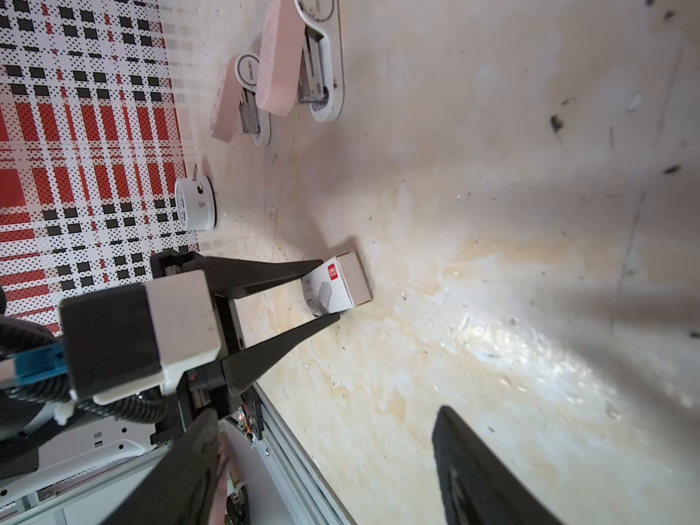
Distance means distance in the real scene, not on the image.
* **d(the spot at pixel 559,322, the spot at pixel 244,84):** 26 cm
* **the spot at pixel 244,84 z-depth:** 24 cm
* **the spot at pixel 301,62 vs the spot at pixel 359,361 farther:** the spot at pixel 359,361
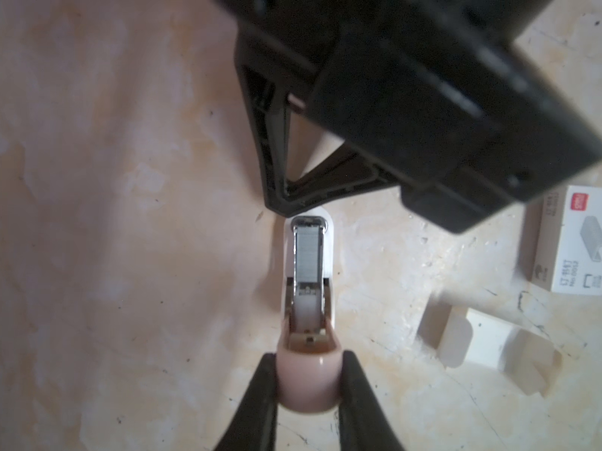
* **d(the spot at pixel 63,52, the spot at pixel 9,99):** 4 cm
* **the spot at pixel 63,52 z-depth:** 14 cm
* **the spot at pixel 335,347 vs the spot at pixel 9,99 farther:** the spot at pixel 9,99
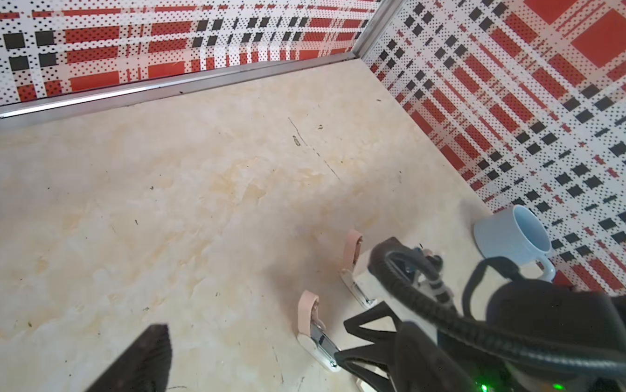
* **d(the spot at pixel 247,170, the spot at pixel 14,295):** 30 cm
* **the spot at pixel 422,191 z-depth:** 68 cm
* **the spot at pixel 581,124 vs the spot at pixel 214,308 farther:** the spot at pixel 581,124
